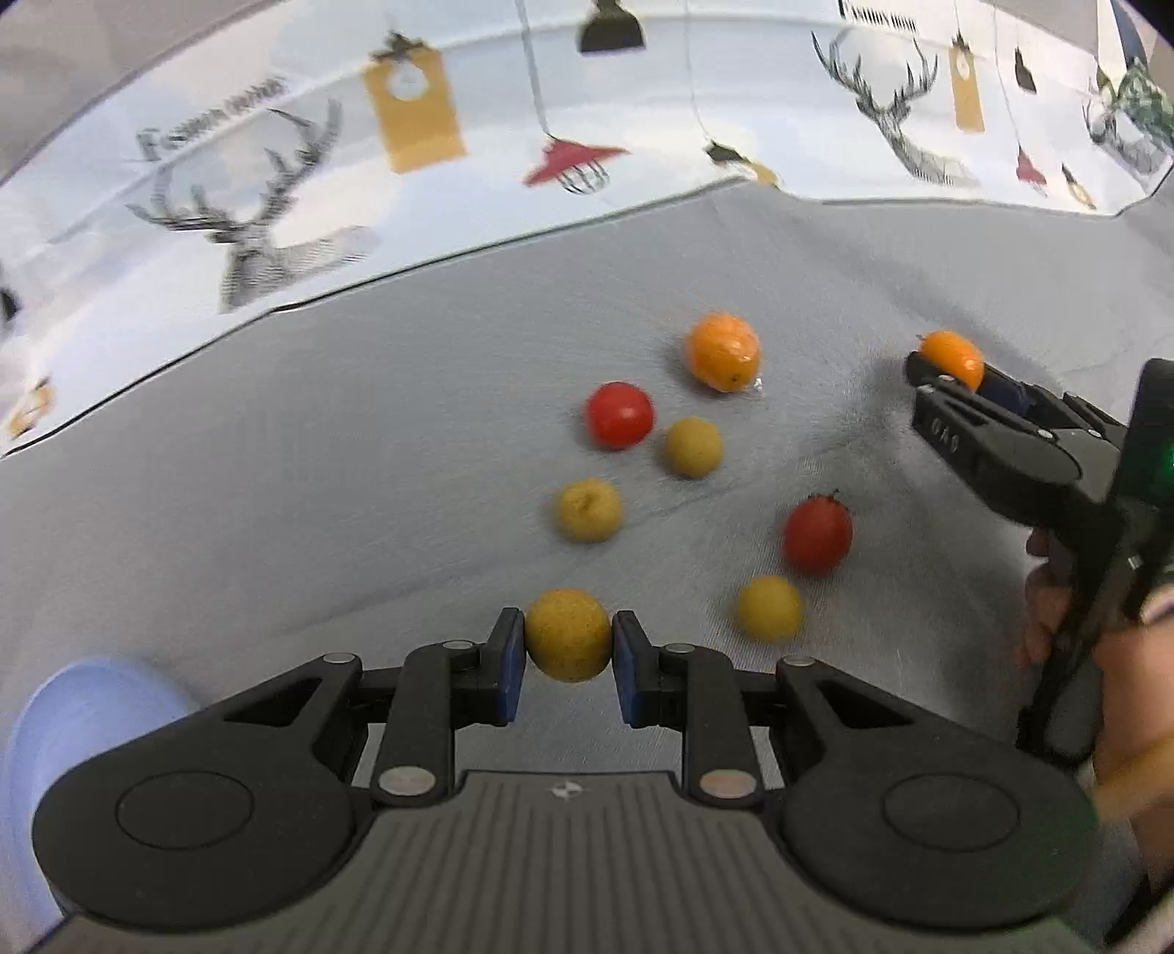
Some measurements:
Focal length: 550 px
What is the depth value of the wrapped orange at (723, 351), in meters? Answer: Its depth is about 0.245 meters.
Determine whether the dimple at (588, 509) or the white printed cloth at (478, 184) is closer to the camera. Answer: The dimple.
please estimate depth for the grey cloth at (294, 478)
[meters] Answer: It's 0.247 meters away.
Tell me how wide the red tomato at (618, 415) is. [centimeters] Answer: Somewhere near 3.2 centimeters.
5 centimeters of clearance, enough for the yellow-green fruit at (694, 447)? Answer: yes
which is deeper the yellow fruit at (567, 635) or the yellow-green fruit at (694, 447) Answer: The more distant is the yellow-green fruit.
